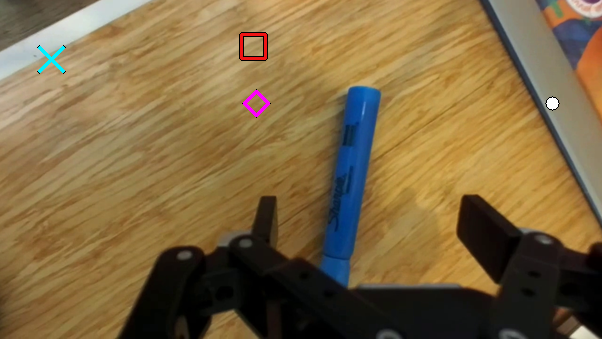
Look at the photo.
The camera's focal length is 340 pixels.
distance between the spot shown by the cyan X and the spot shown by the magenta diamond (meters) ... 0.102
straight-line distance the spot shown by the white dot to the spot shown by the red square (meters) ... 0.182
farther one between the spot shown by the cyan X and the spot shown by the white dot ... spot shown by the white dot
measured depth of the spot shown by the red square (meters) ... 0.189
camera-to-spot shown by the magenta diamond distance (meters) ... 0.188
